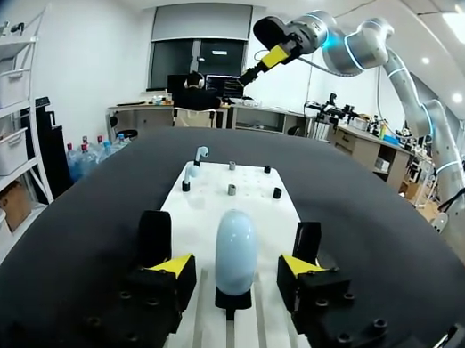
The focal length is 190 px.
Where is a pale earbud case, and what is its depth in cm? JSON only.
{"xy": [235, 244], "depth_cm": 9.4}
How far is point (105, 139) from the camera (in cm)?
208.6
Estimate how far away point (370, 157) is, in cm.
155.7
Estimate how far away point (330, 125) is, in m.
1.942
